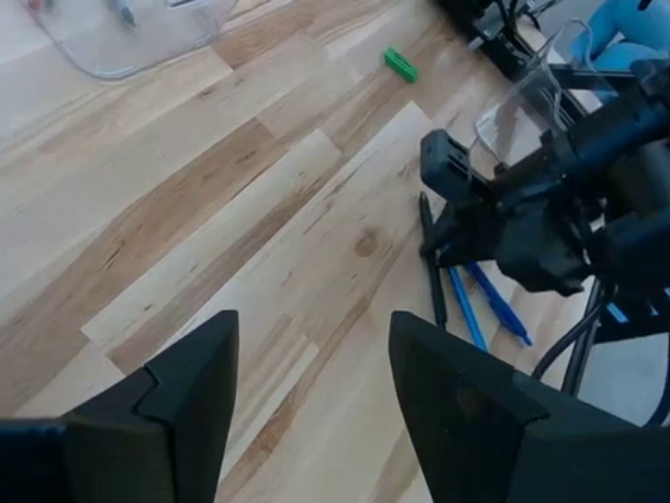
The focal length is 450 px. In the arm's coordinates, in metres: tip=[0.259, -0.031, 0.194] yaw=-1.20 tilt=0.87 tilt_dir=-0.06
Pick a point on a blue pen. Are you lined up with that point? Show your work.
Blue pen: at (452, 271)
Going straight down, the gripper lands at: (151, 408)
Offset right in the image ~ 0.273 m
Offset up in the image ~ 0.136 m
Image right, in the arm's axes = (cos(yaw), sin(yaw)) = (cos(-1.20), sin(-1.20)) = (0.362, -0.932)
Image up, in the arm's axes = (-sin(yaw), cos(yaw)) = (0.932, 0.362)
Move = offset right * image right + offset up * image up = 0.273 * (0.362, -0.932) + 0.136 * (0.932, 0.362) = (0.226, -0.205) m
New position = tip + move = (0.259, -0.031) + (0.226, -0.205) = (0.485, -0.236) m
Distance to move = sqrt(0.226**2 + (-0.205)**2) = 0.305 m
Lined up (within 0.02 m)? 0.305 >= 0.02, so no
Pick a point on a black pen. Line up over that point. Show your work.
Black pen: at (427, 253)
Going straight down, the gripper lands at: (151, 408)
Offset right in the image ~ 0.241 m
Offset up in the image ~ 0.148 m
Image right, in the arm's axes = (cos(yaw), sin(yaw)) = (cos(-1.20), sin(-1.20)) = (0.362, -0.932)
Image up, in the arm's axes = (-sin(yaw), cos(yaw)) = (0.932, 0.362)
Move = offset right * image right + offset up * image up = 0.241 * (0.362, -0.932) + 0.148 * (0.932, 0.362) = (0.225, -0.171) m
New position = tip + move = (0.259, -0.031) + (0.225, -0.171) = (0.484, -0.202) m
Distance to move = sqrt(0.225**2 + (-0.171)**2) = 0.283 m
Lined up already (within 0.02 m)? 0.283 >= 0.02, so no
